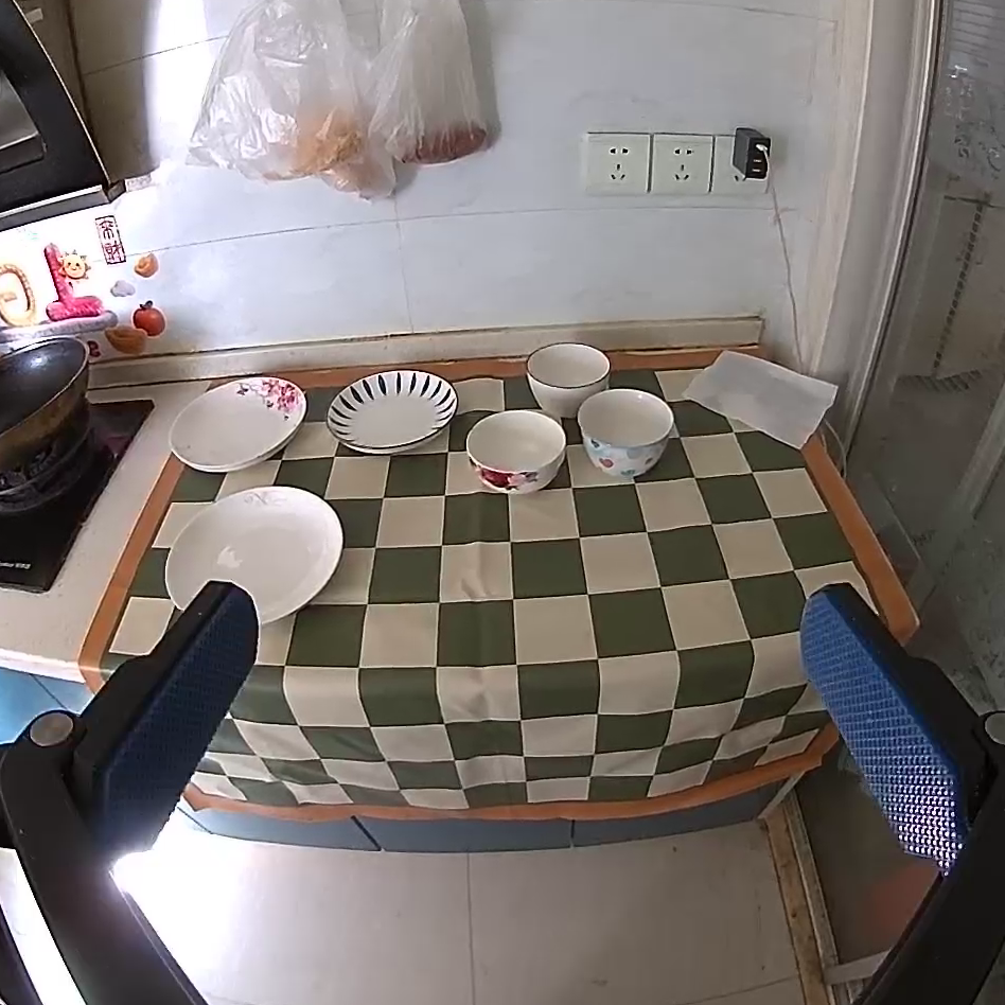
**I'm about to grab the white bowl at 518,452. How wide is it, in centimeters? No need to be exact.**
12cm

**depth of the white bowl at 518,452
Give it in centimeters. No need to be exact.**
79cm

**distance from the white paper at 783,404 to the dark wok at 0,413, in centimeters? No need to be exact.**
118cm

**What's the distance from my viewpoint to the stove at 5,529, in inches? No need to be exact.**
27in

